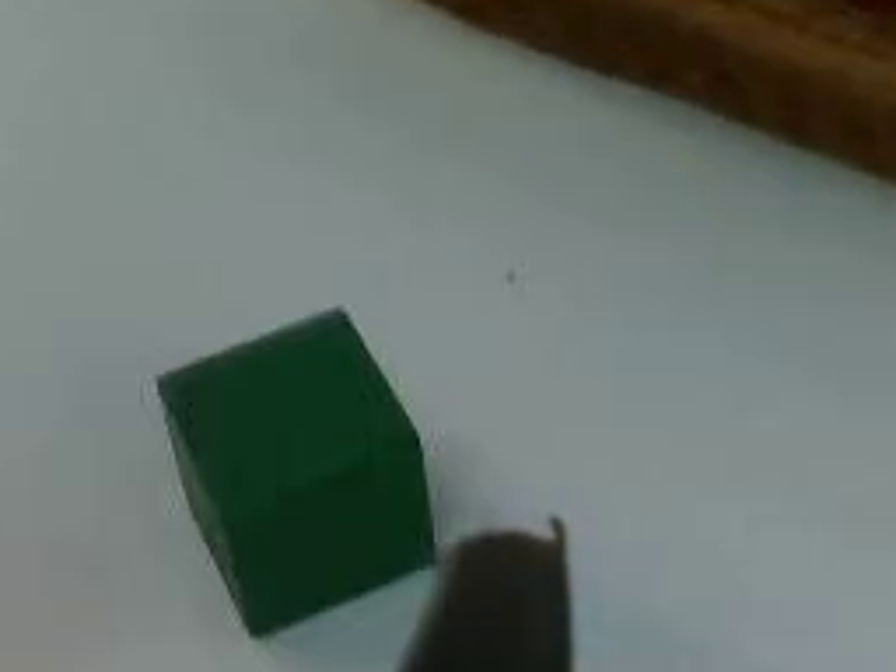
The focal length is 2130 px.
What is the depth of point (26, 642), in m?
0.515
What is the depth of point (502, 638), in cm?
10.1
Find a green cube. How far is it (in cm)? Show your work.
Position in the image: (295, 439)
Edges: (249, 343), (356, 598)
Size in pixels = √((356 - 249)² + (598 - 343)²) = 277 px
Real size ≈ 6.7 cm
Depth = focal length × real size / size in pixels = 2130 × 6.7 / 277 = 51.5 cm
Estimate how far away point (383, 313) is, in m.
0.590
